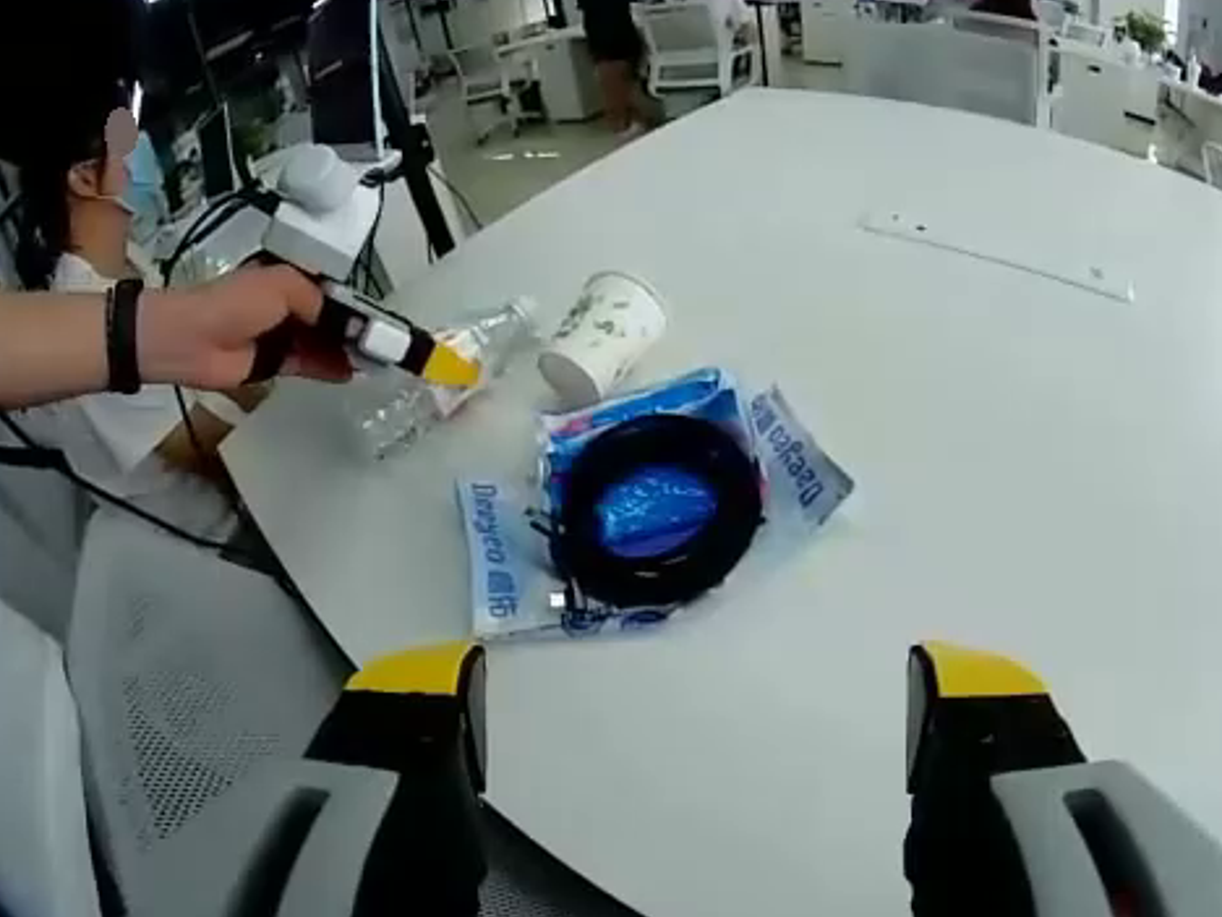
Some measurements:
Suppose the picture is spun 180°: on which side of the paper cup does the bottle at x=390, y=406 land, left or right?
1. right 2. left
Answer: 1. right
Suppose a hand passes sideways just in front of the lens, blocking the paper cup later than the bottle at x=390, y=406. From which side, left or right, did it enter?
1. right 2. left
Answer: 2. left
